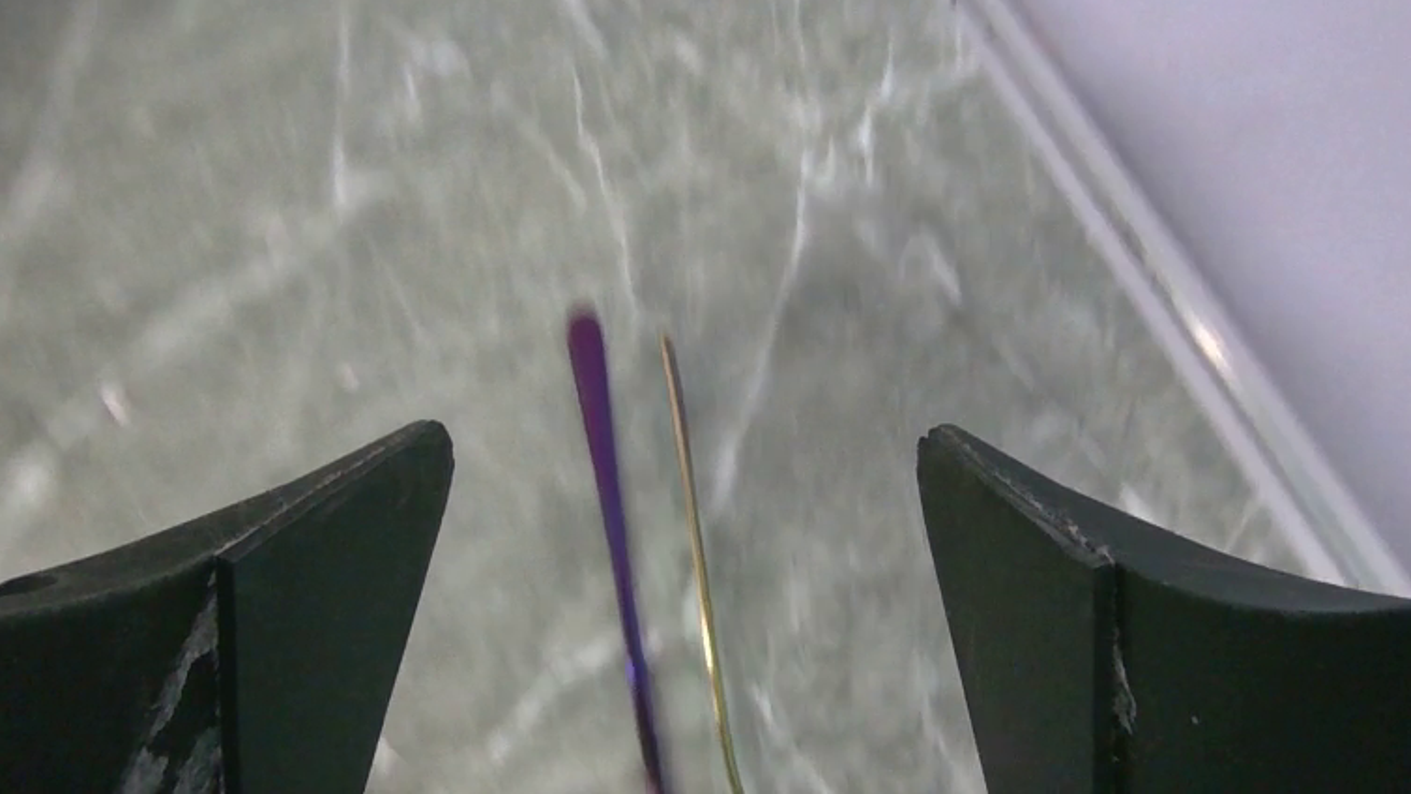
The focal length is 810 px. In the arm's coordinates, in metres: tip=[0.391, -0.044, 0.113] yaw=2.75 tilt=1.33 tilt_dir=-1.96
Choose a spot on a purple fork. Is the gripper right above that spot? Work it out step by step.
Purple fork: at (586, 345)
Where the gripper would land: (706, 562)
Error right in the picture ≈ -0.042 m
Error up in the picture ≈ 0.073 m
Picture right, in the arm's axes = (cos(yaw), sin(yaw)) = (cos(2.75), sin(2.75)) = (-0.924, 0.382)
Picture up, in the arm's axes = (-sin(yaw), cos(yaw)) = (-0.382, -0.924)
Move = error right · picture right + error up · picture up = -0.042 · (-0.924, 0.382) + 0.073 · (-0.382, -0.924) = (0.011, -0.083) m
Goal = tip + move = (0.391, -0.044) + (0.011, -0.083) = (0.402, -0.127) m
Length of the move = √(0.011² + (-0.083)²) = 0.084 m
Lined up (within 0.02 m)? 0.084 ≥ 0.02, so no
